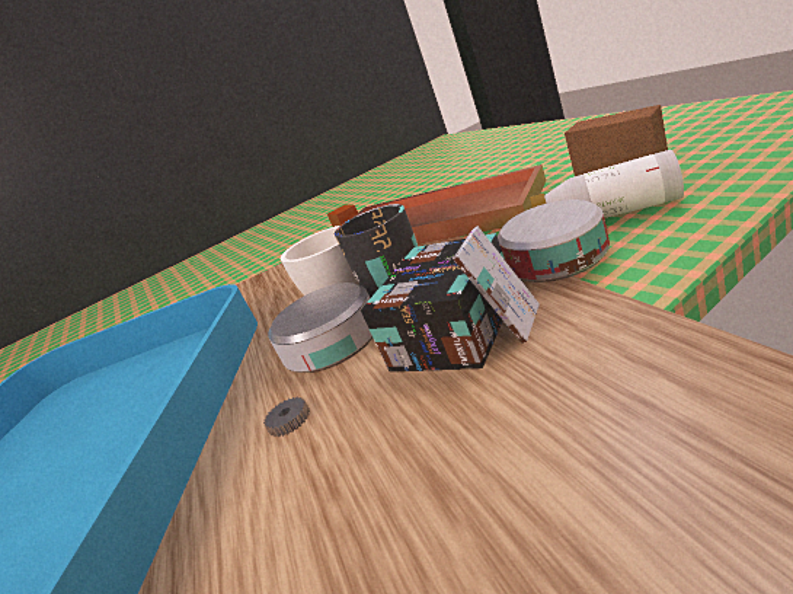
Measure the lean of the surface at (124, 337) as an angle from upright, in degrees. approx. 0 deg
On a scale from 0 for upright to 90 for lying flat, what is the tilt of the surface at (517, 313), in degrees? approx. 21 deg
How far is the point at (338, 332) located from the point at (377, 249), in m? approx. 0.08 meters
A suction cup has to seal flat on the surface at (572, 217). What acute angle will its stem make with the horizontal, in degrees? approx. 90 deg
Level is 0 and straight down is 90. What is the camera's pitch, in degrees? approx. 24 deg
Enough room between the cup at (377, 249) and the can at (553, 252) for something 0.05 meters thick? yes
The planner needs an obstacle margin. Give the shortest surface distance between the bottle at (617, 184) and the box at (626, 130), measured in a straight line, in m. approx. 0.05 meters
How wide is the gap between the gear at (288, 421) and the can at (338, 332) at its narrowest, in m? approx. 0.03 meters
